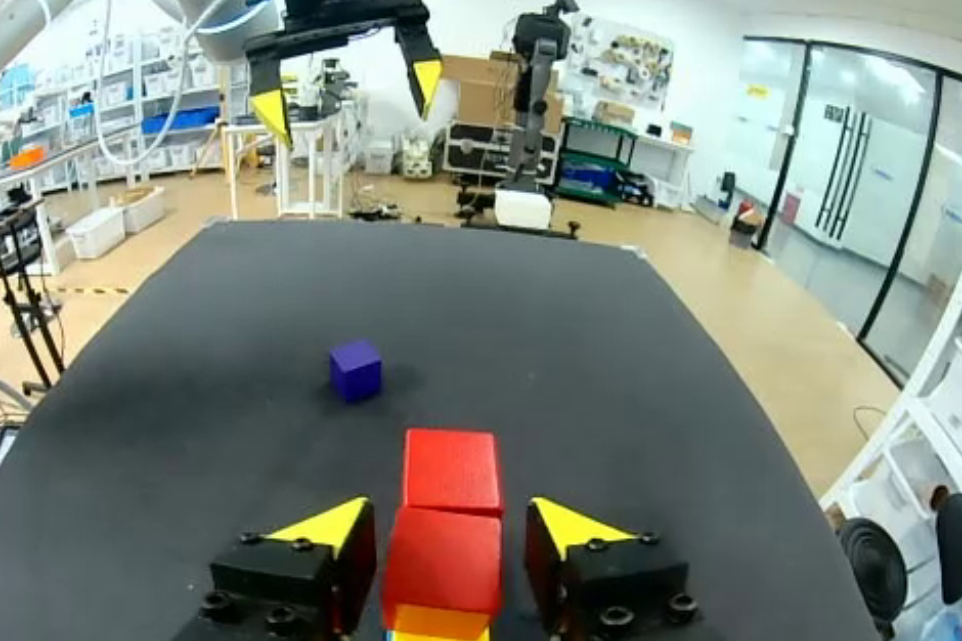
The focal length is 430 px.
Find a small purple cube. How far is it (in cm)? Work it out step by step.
Position in the image: (355, 363)
Endpoints: (350, 343), (364, 398)
Apparent size = sqrt((364 - 350)^2 + (398 - 343)^2) = 57 px
Real size ≈ 4.3 cm
Distance = focal length * real size / apparent size = 430 * 4.3 / 57 = 32.4 cm
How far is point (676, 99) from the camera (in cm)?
351.3
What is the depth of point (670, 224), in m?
3.479
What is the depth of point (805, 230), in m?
2.901
